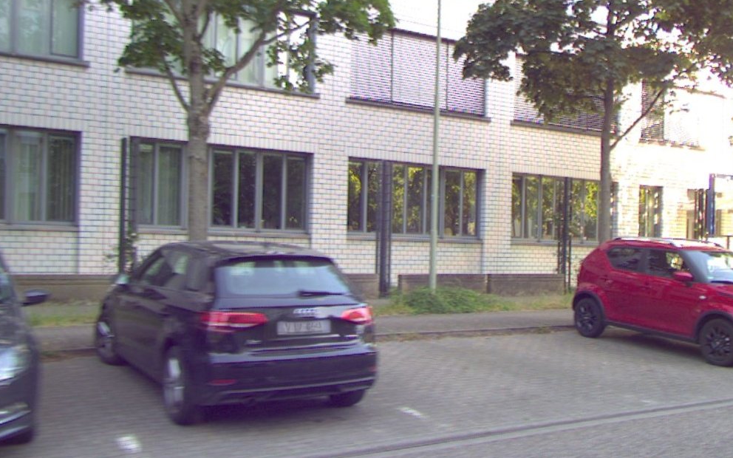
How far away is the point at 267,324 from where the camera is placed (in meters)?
5.69

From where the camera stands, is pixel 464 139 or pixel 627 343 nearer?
pixel 627 343

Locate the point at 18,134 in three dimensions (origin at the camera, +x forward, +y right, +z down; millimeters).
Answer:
(16100, -7622, -1990)

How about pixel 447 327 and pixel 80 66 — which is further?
pixel 80 66

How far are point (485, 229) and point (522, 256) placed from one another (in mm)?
1737

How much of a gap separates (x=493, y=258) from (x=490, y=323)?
1022 cm

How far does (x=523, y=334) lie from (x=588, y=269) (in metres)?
1.49

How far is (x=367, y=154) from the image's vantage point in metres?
19.7

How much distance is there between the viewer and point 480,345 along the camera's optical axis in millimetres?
10261

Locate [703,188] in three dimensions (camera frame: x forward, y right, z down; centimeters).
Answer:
(2447, 1141, -132)

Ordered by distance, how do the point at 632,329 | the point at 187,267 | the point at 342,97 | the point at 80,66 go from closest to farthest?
1. the point at 187,267
2. the point at 632,329
3. the point at 80,66
4. the point at 342,97

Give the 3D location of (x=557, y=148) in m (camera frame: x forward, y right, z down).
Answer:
(23.09, 6.09, -2.48)

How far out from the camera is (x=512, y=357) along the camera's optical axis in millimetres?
9347

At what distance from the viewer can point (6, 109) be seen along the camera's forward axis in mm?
15444

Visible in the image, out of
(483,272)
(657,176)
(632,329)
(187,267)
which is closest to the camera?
(187,267)

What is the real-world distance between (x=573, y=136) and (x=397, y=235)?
730 cm

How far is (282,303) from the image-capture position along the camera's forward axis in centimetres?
569

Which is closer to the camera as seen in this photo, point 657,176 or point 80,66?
point 80,66

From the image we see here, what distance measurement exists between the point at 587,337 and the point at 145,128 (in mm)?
10881

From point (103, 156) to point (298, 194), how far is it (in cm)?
584

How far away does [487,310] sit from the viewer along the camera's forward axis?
44.3ft

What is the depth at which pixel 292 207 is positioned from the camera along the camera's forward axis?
20.9 metres

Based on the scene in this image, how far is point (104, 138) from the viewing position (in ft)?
53.8
